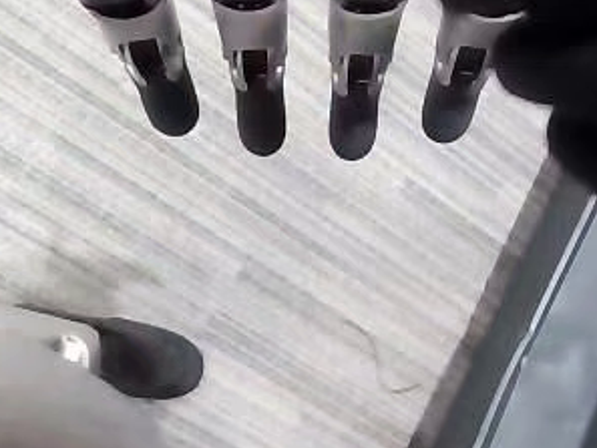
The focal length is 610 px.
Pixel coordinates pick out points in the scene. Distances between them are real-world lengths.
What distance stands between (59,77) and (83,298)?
8.03 inches

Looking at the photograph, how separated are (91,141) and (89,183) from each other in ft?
0.131

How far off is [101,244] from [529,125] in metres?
0.514

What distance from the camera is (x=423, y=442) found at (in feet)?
2.035

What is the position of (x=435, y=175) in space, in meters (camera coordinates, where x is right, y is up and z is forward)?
(0.156, 0.054, 0.693)

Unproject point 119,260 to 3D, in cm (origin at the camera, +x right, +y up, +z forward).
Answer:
(-16.4, -3.5, 57.2)

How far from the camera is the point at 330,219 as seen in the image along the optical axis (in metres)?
0.644

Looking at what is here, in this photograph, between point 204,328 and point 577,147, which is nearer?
point 577,147

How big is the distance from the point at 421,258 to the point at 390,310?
0.070 metres

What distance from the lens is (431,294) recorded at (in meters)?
0.661

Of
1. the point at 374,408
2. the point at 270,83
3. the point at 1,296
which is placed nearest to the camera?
the point at 270,83

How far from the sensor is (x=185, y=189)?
0.604 metres

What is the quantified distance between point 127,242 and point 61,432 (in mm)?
367

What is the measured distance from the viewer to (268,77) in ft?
0.534

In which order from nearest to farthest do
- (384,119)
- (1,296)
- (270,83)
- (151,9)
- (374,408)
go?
(151,9), (270,83), (1,296), (374,408), (384,119)

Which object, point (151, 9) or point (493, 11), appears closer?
point (493, 11)

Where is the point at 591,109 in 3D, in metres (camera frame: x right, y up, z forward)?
(0.031, 0.012, 0.064)

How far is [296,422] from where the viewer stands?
586 millimetres

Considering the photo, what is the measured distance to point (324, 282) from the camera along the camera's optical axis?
0.627 meters

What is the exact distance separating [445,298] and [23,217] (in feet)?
1.408

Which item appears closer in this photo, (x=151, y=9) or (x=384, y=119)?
(x=151, y=9)

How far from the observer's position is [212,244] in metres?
0.601

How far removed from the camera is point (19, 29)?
0.586 metres
